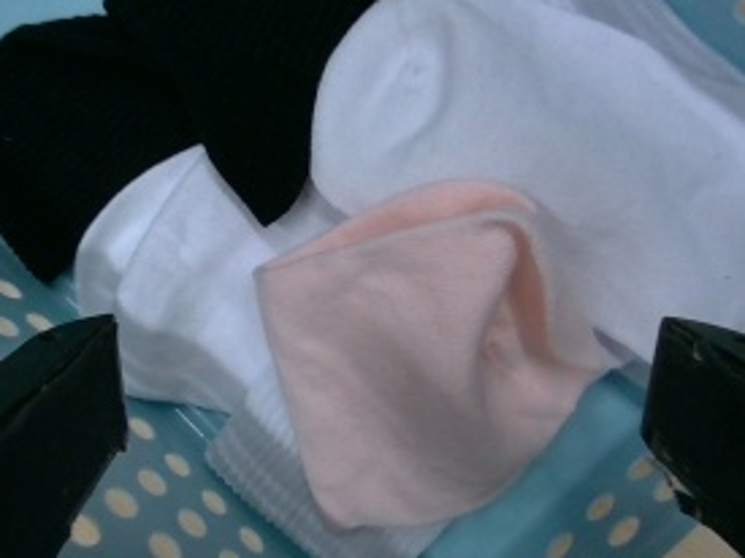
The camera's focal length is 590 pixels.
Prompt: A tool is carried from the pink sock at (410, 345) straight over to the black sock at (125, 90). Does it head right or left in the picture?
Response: left

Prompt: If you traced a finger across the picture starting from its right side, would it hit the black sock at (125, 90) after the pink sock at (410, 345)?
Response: yes

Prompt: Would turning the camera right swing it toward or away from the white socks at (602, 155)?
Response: toward

